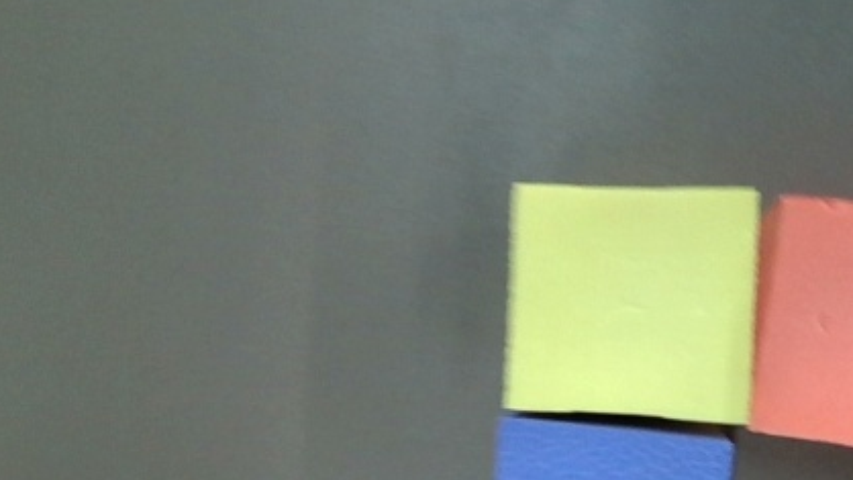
1. Ignore everything else; how wide is the yellow block at (629, 321)? No need to be exact. Reply in plain English.
Approximately 0.06 m.
2. How far off is the yellow block at (629, 321) from whoever took this picture? No need to be exact. Reply in plain English.
The yellow block at (629, 321) sits about 0.20 m away.
